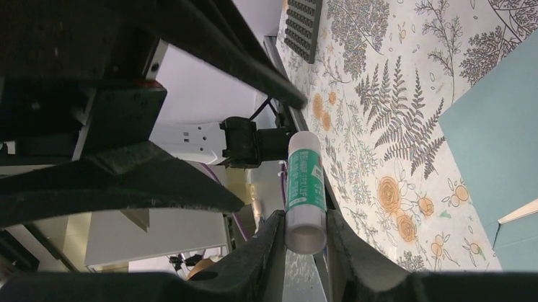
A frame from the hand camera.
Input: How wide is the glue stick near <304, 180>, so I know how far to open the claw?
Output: My estimate is 1.9 centimeters.
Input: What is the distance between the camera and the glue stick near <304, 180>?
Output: It's roughly 15.2 centimeters from the lens.
